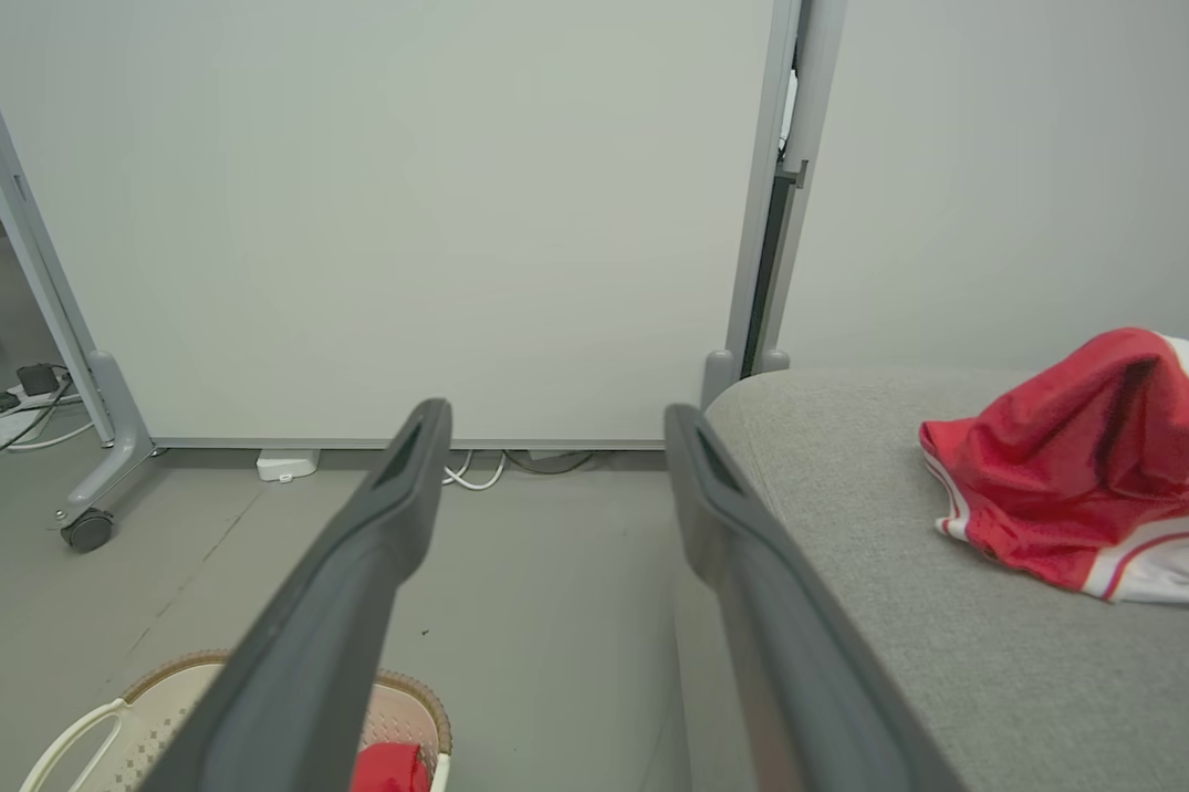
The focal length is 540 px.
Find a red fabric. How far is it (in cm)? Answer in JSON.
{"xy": [386, 760], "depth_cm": 45.1}
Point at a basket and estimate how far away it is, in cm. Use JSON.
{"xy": [406, 718], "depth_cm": 45.0}
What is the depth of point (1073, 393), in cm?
24.9
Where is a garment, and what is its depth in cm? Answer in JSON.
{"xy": [1104, 472], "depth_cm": 25.6}
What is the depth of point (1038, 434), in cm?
26.6
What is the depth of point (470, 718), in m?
0.57
